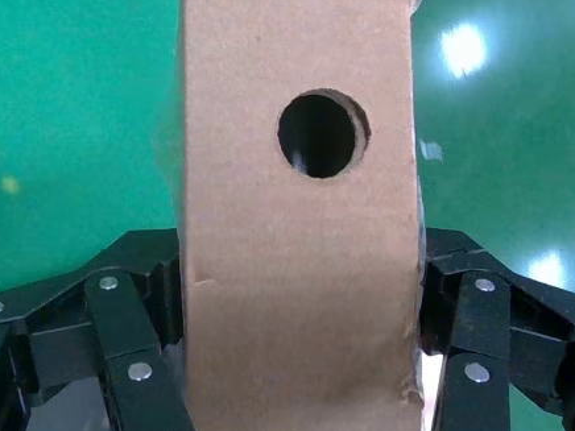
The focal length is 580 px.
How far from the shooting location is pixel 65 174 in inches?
21.67

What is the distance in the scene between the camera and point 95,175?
559 mm

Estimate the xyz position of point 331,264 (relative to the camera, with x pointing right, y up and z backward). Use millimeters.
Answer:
(9, -10, -123)

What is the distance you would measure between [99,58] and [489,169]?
0.447m

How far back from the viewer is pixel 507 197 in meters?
0.673

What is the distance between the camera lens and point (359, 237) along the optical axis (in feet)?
0.404

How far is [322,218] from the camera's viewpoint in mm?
122

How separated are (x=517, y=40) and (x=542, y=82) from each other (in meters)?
0.058

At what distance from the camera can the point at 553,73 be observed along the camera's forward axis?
692 mm

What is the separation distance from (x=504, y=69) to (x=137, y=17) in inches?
16.51

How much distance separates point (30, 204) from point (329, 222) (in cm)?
48.9

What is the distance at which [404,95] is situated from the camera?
0.123 metres

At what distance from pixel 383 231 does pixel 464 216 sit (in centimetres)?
56.1

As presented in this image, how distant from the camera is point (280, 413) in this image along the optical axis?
0.123 metres

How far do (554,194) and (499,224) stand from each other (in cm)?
8.2

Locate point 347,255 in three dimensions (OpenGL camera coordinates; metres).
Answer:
(0.013, -0.008, -0.123)

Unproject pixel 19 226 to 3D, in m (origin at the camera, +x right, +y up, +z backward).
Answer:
(-0.255, -0.010, -0.535)

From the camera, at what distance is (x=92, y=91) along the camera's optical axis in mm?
563
